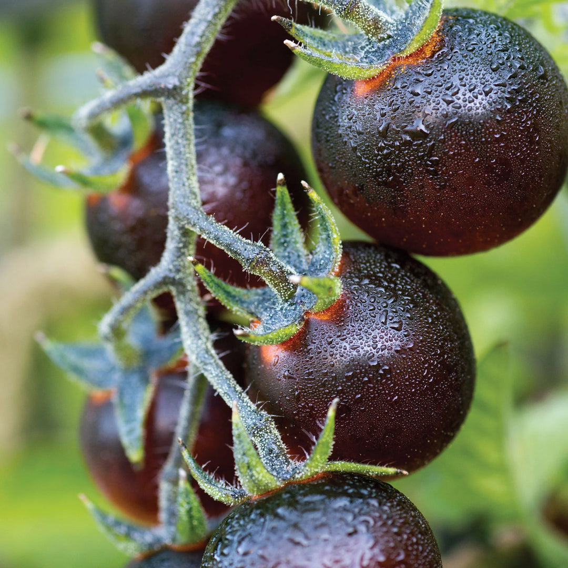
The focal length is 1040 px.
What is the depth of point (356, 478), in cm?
14.0
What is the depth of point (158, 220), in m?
0.17
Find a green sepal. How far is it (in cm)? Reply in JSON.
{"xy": [287, 231], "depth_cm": 15.3}
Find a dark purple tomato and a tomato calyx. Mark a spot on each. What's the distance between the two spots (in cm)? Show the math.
Dark purple tomato: at (374, 365), depth ~ 14.4 cm
Tomato calyx: at (274, 480), depth ~ 14.0 cm
Difference in the image plane ~ 2.0 cm
Depth difference = 14.4 - 14.0 = 0.4 cm
Total distance = sqrt(difference in the image plane**2 + depth difference**2) = sqrt(2.0**2 + 0.4**2) = 2.0 cm
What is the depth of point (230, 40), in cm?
18.2
